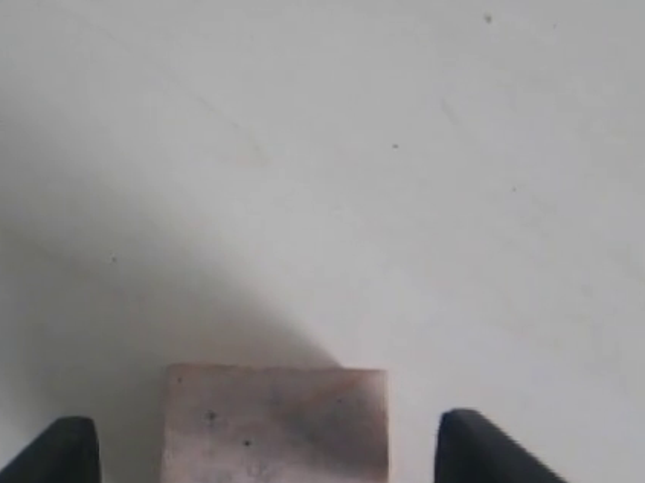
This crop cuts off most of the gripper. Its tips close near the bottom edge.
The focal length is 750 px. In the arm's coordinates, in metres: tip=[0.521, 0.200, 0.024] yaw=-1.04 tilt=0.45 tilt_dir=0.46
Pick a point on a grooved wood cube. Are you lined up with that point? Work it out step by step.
Grooved wood cube: at (276, 457)
Going straight down, the gripper lands at: (263, 458)
Gap right in the picture ≈ 0.002 m
Gap up in the picture ≈ 0.000 m
Picture right, in the arm's axes = (cos(yaw), sin(yaw)) = (cos(-1.04), sin(-1.04)) = (0.506, -0.862)
Picture up, in the arm's axes = (-sin(yaw), cos(yaw)) = (0.862, 0.506)
Move = gap right * picture right + gap up * picture up = 0.002 * (0.506, -0.862) + 0.000 * (0.862, 0.506) = (0.001, -0.002) m
New position = tip + move = (0.521, 0.200) + (0.001, -0.002) = (0.522, 0.198) m
Distance to move = sqrt(0.001^2 + (-0.002)^2) = 0.002 m
Lined up (within 0.02 m)? 0.002 < 0.02, so yes
